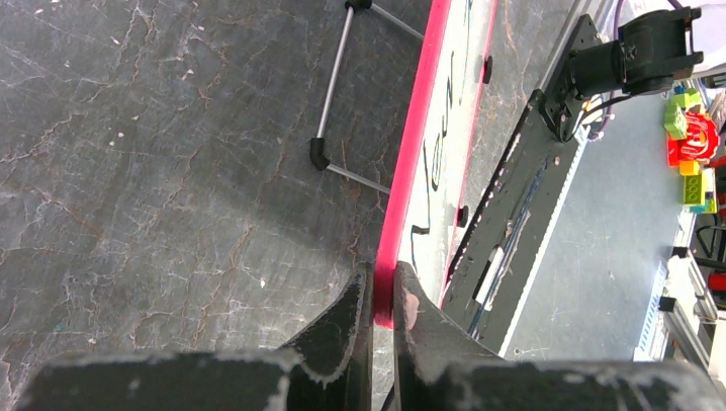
| the point at (681, 29) z distance from camera | 459 millimeters |
| farther item, the point at (98, 342) vs the point at (263, 231) | the point at (263, 231) |
| nearer to lens (the point at (248, 49) / the point at (448, 309)) | the point at (248, 49) |
| straight-line distance the point at (98, 342) to the point at (681, 29) | 604 millimeters |
| the point at (175, 340) camera distance | 284 millimeters |
| the point at (635, 350) depth from viewpoint | 698 millimeters |
